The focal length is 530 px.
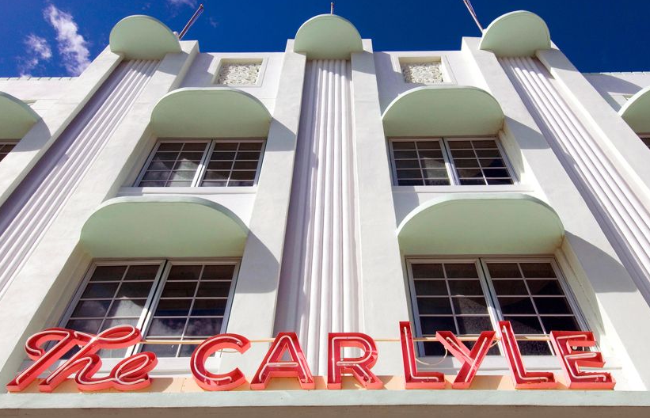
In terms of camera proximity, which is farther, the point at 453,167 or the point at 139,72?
the point at 139,72

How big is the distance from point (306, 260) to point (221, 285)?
1.35 metres

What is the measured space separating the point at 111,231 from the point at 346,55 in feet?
25.2

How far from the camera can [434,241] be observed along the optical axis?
784cm

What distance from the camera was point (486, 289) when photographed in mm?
7472

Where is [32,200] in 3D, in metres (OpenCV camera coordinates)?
(-4.83, -0.14, 8.86)

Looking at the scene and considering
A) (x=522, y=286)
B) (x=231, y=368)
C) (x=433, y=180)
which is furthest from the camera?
(x=433, y=180)

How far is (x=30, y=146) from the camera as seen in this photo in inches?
390

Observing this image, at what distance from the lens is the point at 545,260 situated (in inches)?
313

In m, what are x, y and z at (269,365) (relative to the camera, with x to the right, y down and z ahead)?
(-0.54, 1.52, 5.19)

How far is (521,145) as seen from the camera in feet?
31.4

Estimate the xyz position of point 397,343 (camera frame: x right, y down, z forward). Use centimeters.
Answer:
(85, 157, 616)

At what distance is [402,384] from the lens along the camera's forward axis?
16.9 feet

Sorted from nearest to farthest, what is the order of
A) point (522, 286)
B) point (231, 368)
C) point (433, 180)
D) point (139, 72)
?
point (231, 368)
point (522, 286)
point (433, 180)
point (139, 72)

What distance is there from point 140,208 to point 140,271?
1.13 metres

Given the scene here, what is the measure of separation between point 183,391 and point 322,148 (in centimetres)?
564

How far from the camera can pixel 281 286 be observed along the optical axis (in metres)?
7.13

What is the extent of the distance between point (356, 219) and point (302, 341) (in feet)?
7.94

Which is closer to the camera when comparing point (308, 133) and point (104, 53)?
point (308, 133)

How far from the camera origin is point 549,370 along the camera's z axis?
6250 millimetres

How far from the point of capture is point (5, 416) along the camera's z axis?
4482 mm

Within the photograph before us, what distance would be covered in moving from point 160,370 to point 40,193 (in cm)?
443
